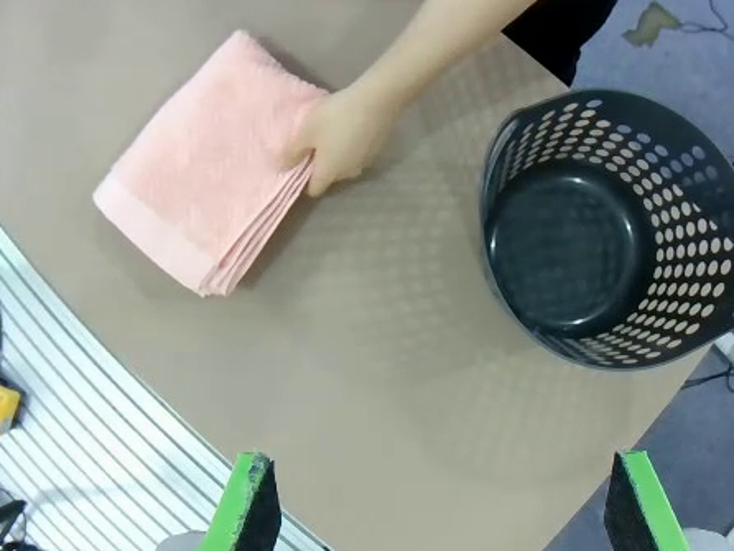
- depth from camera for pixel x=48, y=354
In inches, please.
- 32.6 inches
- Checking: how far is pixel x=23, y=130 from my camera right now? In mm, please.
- 708 millimetres
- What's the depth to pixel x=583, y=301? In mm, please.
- 643 millimetres
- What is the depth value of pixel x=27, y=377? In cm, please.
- 82.9 centimetres
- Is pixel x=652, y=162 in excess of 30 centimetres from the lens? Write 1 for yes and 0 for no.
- 1
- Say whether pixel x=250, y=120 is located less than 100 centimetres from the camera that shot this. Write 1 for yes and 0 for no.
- 1
